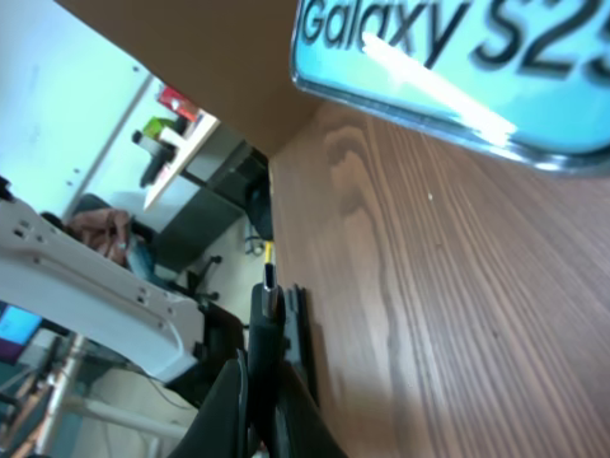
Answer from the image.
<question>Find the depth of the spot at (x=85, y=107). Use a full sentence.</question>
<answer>The distance from the camera to the spot at (x=85, y=107) comes out to 2559 millimetres.</answer>
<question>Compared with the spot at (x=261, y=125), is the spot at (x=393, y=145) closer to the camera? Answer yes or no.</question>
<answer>Yes</answer>
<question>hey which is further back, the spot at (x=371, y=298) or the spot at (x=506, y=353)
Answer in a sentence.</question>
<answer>As for the spot at (x=371, y=298) and the spot at (x=506, y=353), the farther away is the spot at (x=371, y=298).</answer>
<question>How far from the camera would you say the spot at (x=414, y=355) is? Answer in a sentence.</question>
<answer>In camera coordinates, the spot at (x=414, y=355) has a depth of 385 millimetres.</answer>
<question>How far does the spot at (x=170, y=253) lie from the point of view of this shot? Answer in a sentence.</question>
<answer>The z-distance from the camera to the spot at (x=170, y=253) is 3466 millimetres.</answer>
